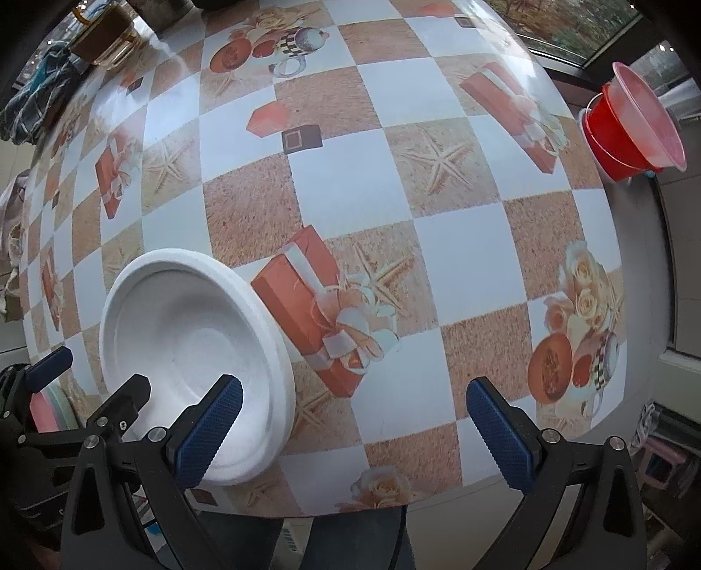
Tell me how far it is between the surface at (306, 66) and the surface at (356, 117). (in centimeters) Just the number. 7.3
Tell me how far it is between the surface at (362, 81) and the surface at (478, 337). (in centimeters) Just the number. 21.4
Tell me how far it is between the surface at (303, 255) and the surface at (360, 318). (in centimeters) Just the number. 5.5
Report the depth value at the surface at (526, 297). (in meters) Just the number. 0.168
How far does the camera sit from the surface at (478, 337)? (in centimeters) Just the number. 17.1
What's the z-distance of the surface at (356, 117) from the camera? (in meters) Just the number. 0.167
